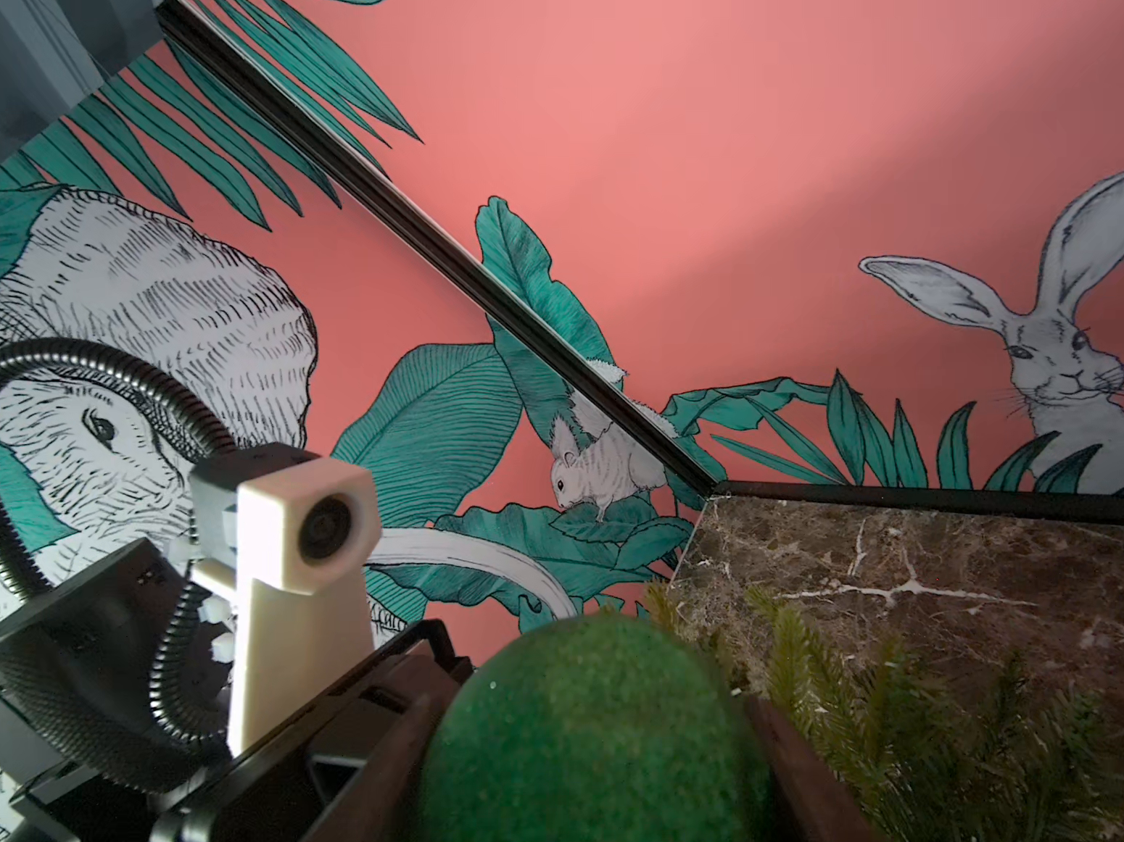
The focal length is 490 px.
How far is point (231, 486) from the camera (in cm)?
12.8
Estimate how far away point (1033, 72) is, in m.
0.255
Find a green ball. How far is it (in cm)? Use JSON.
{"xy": [594, 757], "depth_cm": 6.7}
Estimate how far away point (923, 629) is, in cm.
47.3
